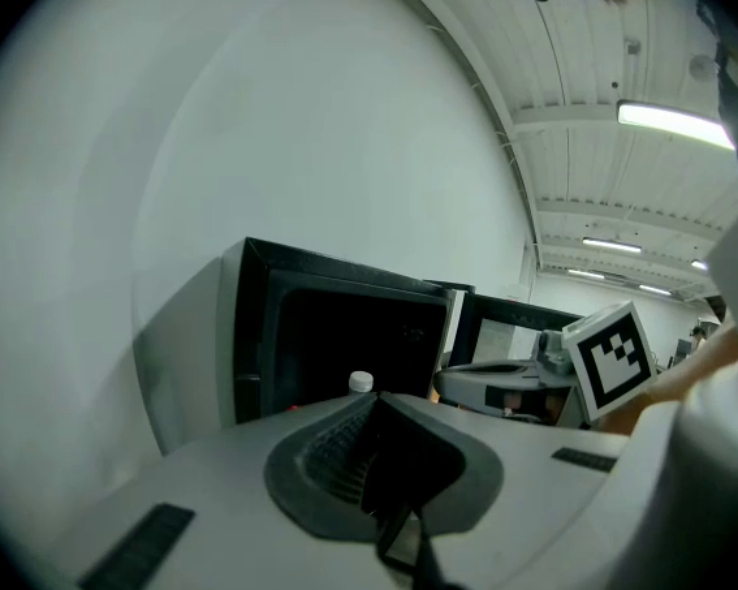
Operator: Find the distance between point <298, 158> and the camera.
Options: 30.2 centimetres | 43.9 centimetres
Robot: 43.9 centimetres
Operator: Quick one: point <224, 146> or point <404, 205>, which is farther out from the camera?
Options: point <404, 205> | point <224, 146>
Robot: point <404, 205>
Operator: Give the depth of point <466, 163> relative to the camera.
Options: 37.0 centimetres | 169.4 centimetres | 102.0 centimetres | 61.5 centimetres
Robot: 102.0 centimetres
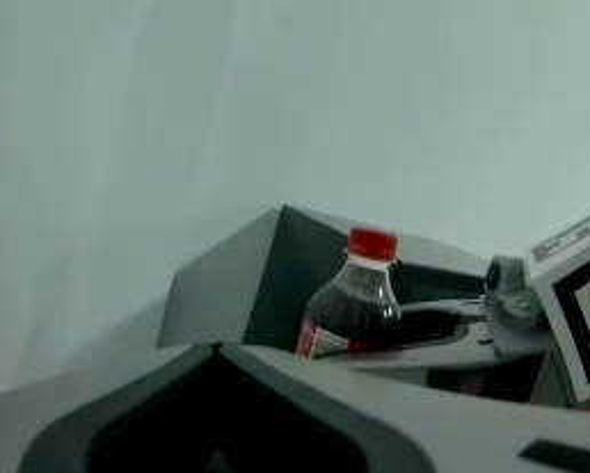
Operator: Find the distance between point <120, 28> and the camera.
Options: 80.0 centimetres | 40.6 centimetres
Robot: 40.6 centimetres
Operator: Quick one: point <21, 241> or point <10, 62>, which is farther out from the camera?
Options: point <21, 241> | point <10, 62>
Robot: point <21, 241>
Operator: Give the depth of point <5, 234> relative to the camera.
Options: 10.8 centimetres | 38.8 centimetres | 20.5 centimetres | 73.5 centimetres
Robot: 38.8 centimetres
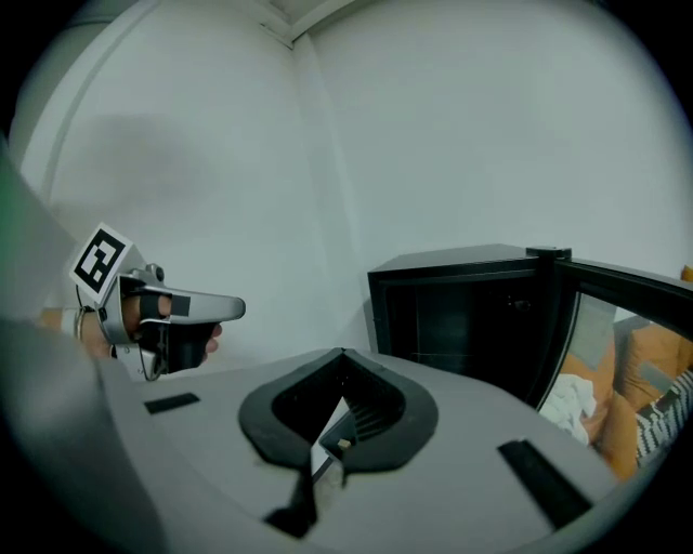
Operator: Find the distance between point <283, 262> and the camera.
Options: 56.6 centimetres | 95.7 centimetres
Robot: 56.6 centimetres
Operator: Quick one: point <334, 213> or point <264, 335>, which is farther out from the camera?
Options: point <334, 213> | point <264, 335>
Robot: point <334, 213>
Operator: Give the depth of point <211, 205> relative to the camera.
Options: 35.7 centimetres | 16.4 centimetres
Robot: 35.7 centimetres
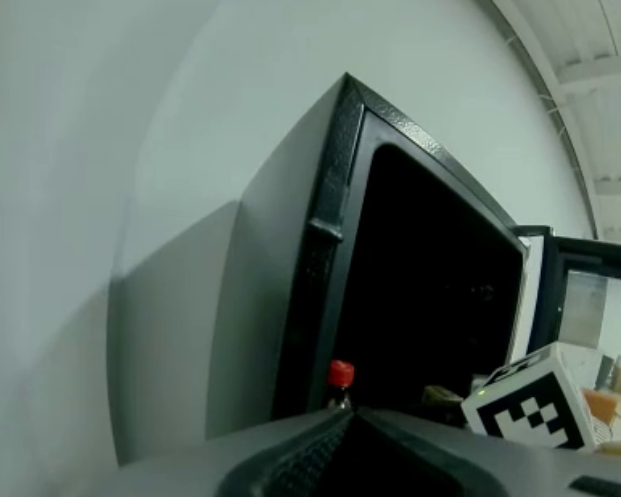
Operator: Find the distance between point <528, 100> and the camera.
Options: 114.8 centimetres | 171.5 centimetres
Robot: 114.8 centimetres
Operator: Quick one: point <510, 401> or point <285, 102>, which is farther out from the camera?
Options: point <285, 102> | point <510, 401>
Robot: point <285, 102>
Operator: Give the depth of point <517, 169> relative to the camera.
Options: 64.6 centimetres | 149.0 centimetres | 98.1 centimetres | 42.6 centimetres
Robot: 98.1 centimetres
